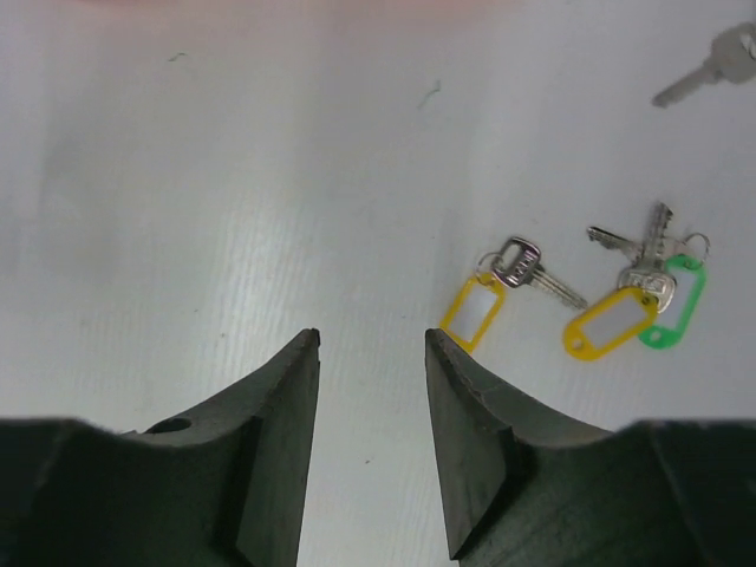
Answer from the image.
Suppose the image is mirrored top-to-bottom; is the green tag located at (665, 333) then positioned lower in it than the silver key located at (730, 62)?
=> no
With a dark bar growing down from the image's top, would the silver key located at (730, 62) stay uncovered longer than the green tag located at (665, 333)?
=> no
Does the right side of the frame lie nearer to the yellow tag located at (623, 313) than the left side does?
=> yes
